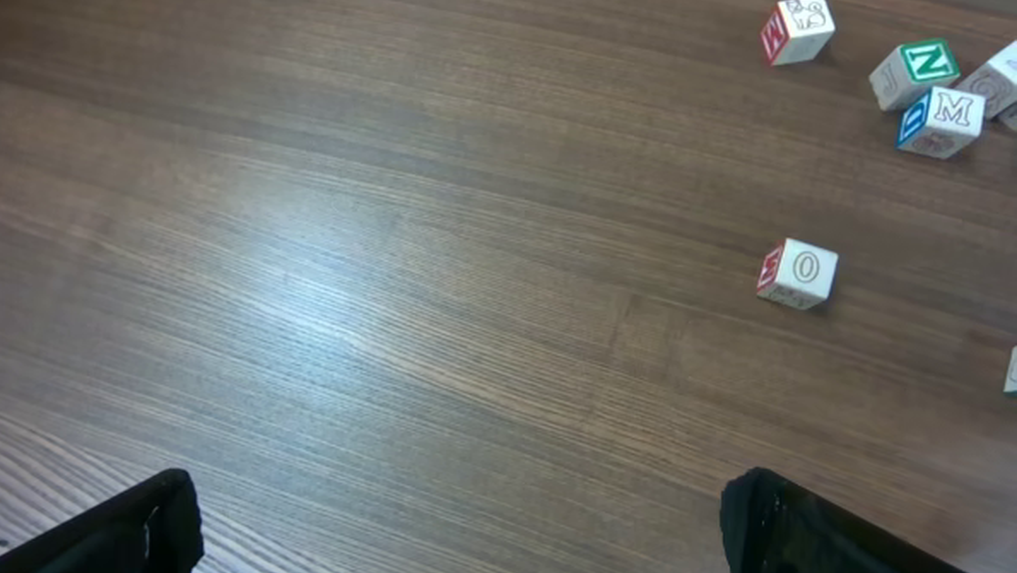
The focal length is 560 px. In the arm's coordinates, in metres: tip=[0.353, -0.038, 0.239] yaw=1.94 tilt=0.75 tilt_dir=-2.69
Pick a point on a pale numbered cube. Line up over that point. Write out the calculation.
Pale numbered cube: at (942, 118)
Going straight down, the gripper lands at: (500, 479)
Error right in the image ≈ 0.286 m
Error up in the image ≈ 0.224 m
Image right, in the arm's axes = (cos(yaw), sin(yaw)) = (cos(1.94), sin(1.94)) = (-0.361, 0.933)
Image up, in the arm's axes = (-sin(yaw), cos(yaw)) = (-0.933, -0.361)
Move = error right · image right + error up · image up = 0.286 · (-0.361, 0.933) + 0.224 · (-0.933, -0.361) = (-0.312, 0.186) m
New position = tip + move = (0.353, -0.038) + (-0.312, 0.186) = (0.041, 0.148) m
Length of the move = √((-0.312)² + 0.186²) = 0.363 m
Already lined up (within 0.02 m)? 0.363 ≥ 0.02, so no
